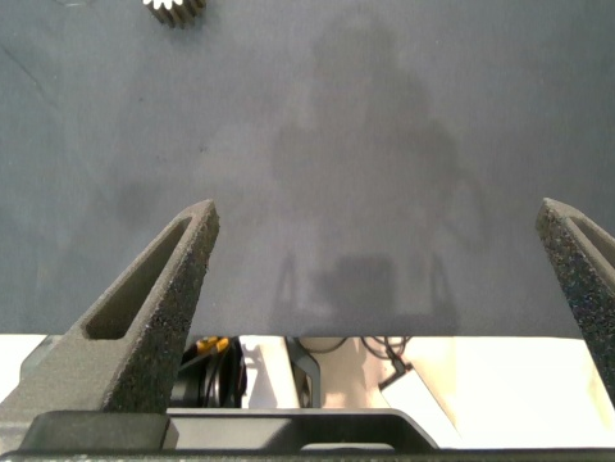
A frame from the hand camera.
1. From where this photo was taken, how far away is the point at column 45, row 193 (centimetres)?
31.6
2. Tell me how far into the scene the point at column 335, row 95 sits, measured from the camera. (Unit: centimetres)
30.1
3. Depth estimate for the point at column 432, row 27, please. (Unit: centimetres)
29.6
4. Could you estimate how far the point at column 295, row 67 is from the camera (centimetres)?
30.3
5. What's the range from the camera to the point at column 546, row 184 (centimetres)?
28.8
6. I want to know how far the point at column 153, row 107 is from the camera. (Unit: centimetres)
31.1
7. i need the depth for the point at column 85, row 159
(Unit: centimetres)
31.5
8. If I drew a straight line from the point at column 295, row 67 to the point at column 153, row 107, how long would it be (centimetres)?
10.7
